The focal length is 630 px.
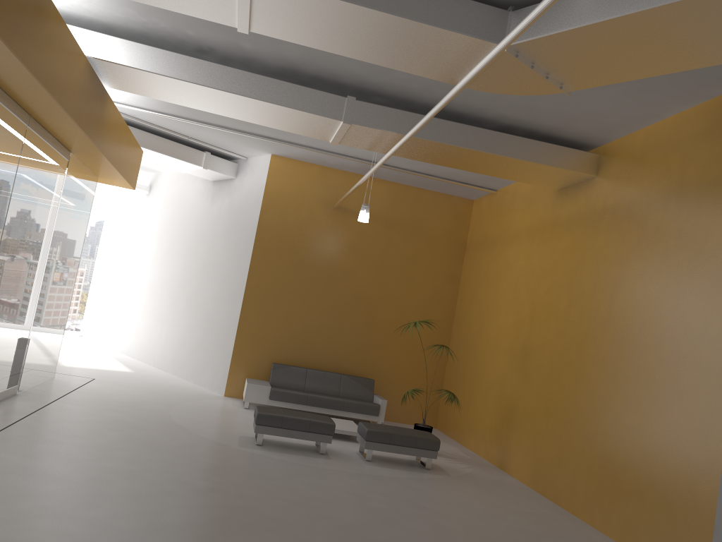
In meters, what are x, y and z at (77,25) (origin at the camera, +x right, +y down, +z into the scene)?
(-3.27, -2.83, 7.21)

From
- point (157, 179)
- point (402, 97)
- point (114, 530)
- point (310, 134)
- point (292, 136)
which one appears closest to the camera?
point (114, 530)

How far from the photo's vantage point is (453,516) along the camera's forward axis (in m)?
6.18

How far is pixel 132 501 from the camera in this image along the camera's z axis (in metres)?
4.95

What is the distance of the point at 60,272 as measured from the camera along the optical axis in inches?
358

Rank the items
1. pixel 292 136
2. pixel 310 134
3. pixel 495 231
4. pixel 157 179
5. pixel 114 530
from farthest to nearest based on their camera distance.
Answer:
pixel 157 179 > pixel 495 231 > pixel 292 136 > pixel 310 134 > pixel 114 530

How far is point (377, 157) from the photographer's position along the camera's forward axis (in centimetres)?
1049

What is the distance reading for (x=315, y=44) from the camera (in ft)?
18.6

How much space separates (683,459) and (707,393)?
0.65 meters

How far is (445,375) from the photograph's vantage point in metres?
12.0

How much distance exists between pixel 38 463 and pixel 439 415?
7818 mm

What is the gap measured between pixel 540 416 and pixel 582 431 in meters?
1.02

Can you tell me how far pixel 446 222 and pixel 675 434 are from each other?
275 inches

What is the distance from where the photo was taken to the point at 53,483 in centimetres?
505

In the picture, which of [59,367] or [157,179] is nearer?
[59,367]

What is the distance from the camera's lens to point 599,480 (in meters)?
6.76

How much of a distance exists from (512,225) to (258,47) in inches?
207

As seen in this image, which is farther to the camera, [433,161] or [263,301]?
[263,301]

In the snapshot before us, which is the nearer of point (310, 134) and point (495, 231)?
point (310, 134)

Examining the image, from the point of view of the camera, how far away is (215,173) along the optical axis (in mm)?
12299

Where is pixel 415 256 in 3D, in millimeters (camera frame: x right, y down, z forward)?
(1053, -279, 12053)

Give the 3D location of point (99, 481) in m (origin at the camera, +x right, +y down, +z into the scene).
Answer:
(-2.21, 1.78, 5.29)

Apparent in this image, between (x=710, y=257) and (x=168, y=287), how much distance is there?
10.9 m
